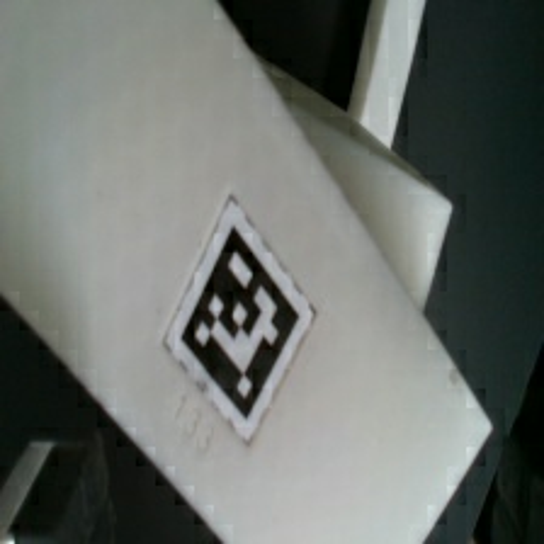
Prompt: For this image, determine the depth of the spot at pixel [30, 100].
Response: 7.8 cm

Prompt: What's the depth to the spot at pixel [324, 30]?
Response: 23.8 cm

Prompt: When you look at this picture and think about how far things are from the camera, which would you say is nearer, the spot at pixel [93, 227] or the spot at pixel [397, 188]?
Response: the spot at pixel [93, 227]

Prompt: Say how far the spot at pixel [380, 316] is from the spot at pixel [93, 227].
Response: 6.6 cm

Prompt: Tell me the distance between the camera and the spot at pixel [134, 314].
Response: 8.6 cm

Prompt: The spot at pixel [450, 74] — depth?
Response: 25.0 cm

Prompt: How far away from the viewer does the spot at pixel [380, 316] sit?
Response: 9.2 cm

